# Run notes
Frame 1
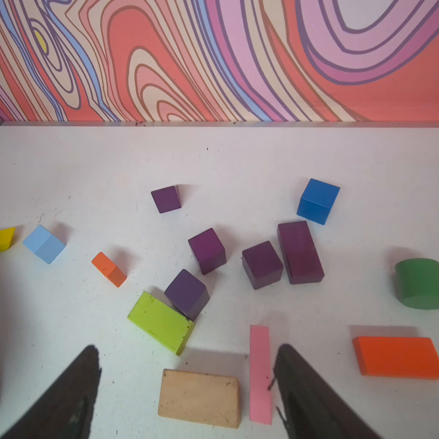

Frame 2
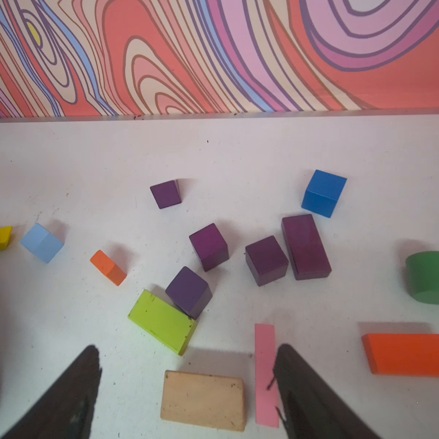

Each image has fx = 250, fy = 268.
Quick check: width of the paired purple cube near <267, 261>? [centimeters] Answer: 3.4 centimetres.
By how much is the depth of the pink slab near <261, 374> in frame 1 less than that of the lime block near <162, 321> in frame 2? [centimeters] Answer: 4.3 centimetres.
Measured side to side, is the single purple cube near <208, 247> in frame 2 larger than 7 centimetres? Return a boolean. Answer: False
